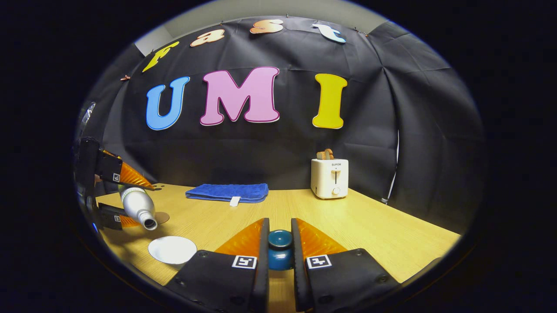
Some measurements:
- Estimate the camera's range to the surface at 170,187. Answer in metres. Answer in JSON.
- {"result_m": 0.651}
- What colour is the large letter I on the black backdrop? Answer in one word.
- Yellow
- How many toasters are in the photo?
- There is one toaster.
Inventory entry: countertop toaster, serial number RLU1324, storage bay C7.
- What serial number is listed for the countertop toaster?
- The serial number listed is RLU1324.
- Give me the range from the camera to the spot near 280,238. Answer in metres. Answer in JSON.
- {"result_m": 0.100}
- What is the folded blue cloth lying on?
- The wooden table
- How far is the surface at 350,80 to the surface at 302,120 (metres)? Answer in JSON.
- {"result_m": 0.364}
